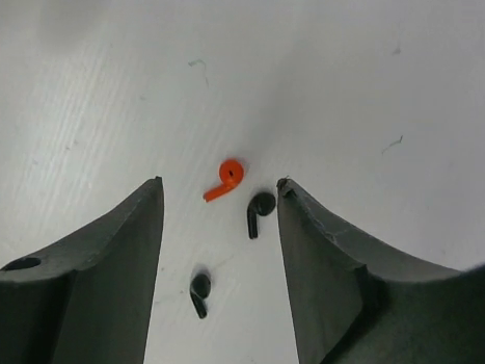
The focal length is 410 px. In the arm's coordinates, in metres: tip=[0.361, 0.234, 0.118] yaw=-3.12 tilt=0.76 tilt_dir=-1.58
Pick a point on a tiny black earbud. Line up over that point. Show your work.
Tiny black earbud: at (263, 204)
Going straight down, the gripper lands at: (216, 144)
Offset right in the picture: about 0.029 m
Offset up in the picture: about -0.037 m
Picture right, in the arm's axes = (cos(yaw), sin(yaw)) = (cos(-3.12), sin(-3.12)) = (-1.000, -0.022)
Picture up, in the arm's axes = (-sin(yaw), cos(yaw)) = (0.022, -1.000)
Move = offset right * picture right + offset up * picture up = 0.029 * (-1.000, -0.022) + (-0.037) * (0.022, -1.000) = (-0.030, 0.036) m
Target = tip + move = (0.361, 0.234) + (-0.030, 0.036) = (0.331, 0.270) m
Length of the move = sqrt((-0.030)^2 + 0.036^2) = 0.047 m
Lined up before moving (within 0.02 m)? 0.047 >= 0.02, so no
